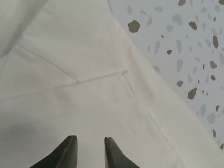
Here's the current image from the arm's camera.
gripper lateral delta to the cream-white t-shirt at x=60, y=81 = Left 1.3 inches
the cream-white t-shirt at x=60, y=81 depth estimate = 8.4 inches
